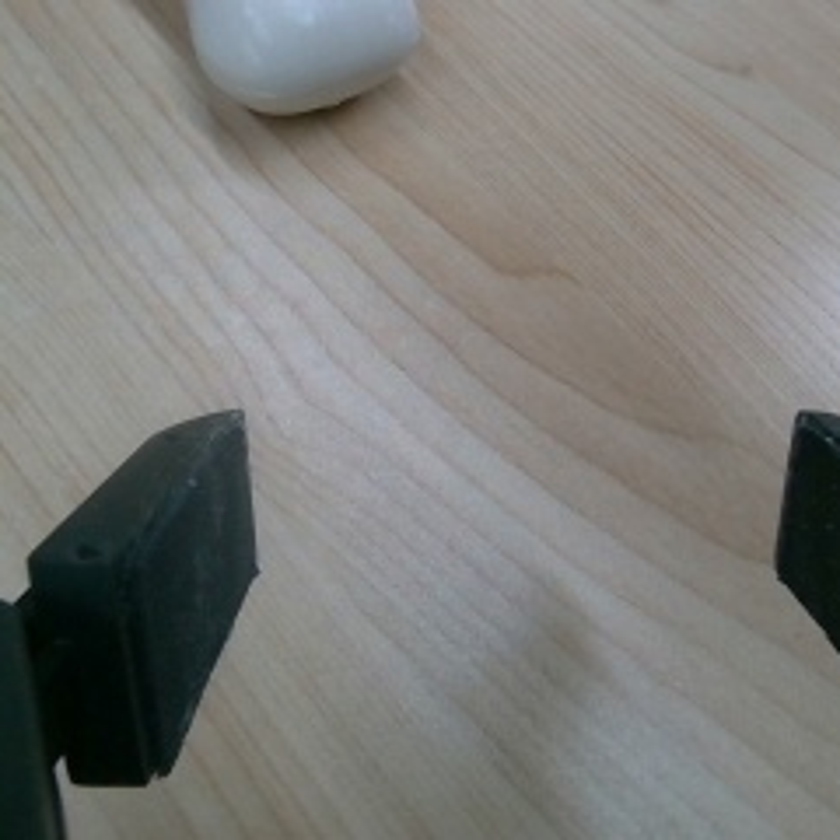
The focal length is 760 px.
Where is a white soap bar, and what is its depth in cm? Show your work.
Position in the image: (295, 54)
Endpoints: (201, 57), (404, 57)
Size in pixels = 404 - 201 = 203 px
Physical size ≈ 4.5 cm
Depth = focal length * physical size / size in pixels = 760 * 4.5 / 203 = 16.8 cm
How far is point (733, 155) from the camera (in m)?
0.201
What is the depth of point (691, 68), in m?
0.212
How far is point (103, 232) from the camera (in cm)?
16.0
